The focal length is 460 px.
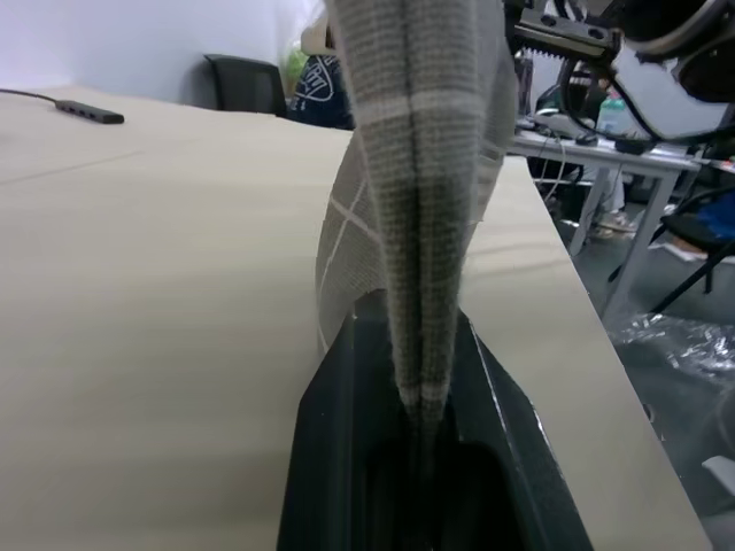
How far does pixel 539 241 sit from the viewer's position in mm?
339

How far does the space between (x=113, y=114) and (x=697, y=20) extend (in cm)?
56.9

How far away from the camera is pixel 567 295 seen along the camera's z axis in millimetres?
266

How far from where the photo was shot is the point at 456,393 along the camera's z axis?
62 mm

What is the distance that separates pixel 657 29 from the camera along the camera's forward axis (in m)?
0.261

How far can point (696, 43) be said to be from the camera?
0.859ft

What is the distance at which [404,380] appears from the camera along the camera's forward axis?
0.060 metres

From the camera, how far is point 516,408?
6.2cm

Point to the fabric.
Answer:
[418, 230]

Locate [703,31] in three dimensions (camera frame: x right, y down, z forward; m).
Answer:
(0.196, -0.143, 0.258)

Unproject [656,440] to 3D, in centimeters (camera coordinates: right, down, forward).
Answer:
(10.7, 6.0, 16.4)

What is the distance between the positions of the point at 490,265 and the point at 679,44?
0.170 metres

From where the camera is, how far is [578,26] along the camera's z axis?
250 millimetres
